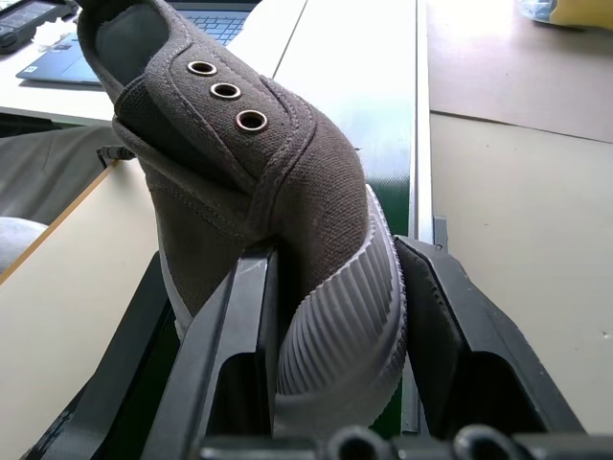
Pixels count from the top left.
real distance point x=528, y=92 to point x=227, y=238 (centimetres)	32.4
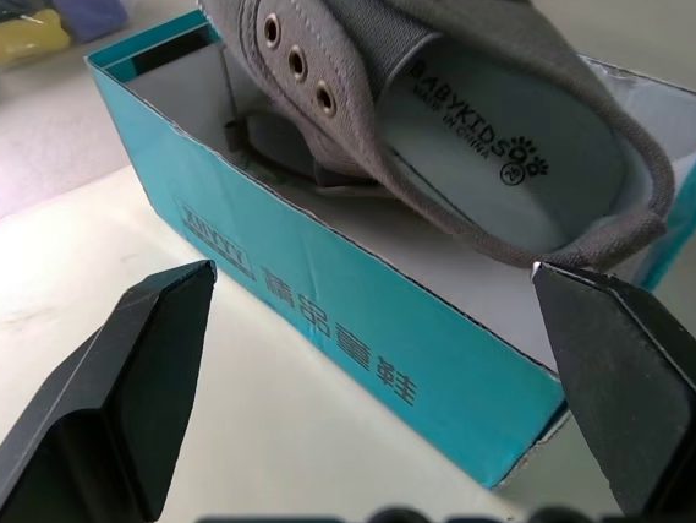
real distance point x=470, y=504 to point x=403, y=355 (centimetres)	6.2
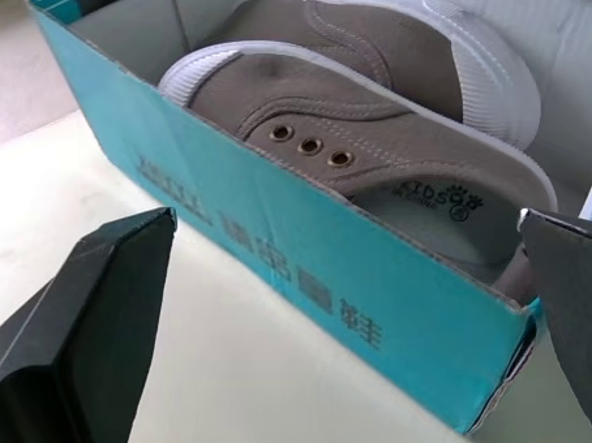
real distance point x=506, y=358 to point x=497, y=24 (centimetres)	14.3
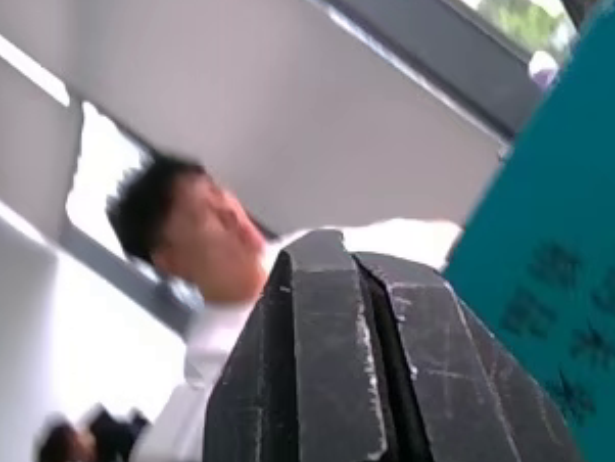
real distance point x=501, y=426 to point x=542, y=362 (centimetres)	9.2
